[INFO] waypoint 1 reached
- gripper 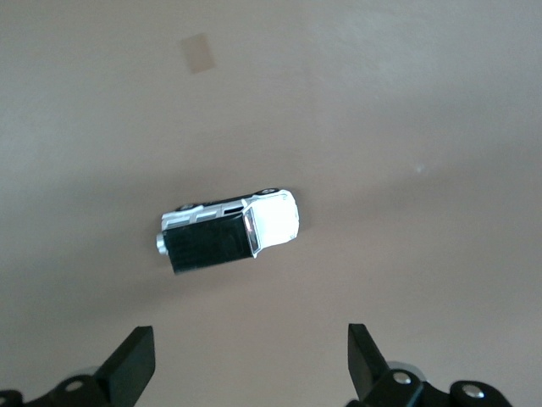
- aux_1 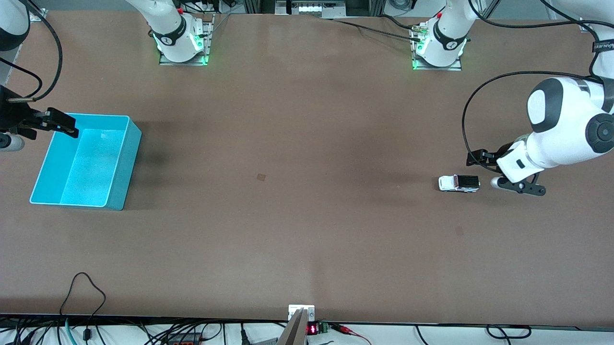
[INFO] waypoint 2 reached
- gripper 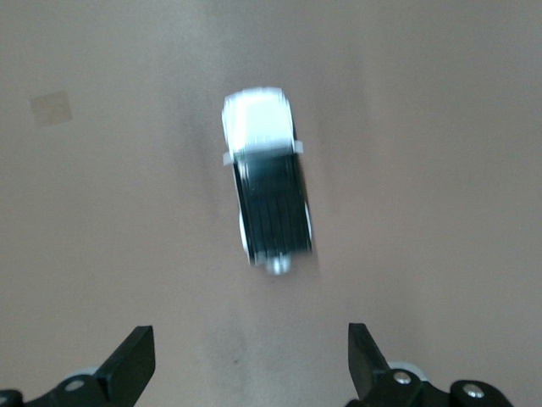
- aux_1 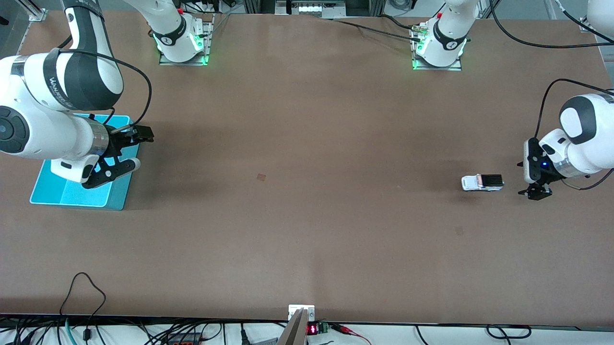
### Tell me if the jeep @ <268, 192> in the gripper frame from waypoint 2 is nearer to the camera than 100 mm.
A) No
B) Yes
A)

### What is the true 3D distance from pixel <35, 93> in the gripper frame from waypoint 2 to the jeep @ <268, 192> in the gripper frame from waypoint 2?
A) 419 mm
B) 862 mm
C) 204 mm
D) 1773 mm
C)

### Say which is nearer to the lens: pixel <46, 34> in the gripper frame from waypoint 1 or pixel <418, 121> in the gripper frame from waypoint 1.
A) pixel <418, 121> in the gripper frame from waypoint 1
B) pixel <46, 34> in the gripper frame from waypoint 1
B)

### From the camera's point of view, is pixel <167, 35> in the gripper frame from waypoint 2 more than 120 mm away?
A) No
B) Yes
B)

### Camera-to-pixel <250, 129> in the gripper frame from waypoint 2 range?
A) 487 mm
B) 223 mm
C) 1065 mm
B)

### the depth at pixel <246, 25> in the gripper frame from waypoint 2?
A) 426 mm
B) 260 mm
B)

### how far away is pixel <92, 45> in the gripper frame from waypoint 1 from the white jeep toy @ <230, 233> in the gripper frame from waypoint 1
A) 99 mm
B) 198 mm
B)

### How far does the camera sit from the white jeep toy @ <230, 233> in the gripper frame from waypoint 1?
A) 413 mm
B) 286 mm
B)

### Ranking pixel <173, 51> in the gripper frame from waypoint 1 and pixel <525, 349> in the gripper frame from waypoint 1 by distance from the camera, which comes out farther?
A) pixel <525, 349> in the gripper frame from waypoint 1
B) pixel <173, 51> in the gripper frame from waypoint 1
A)

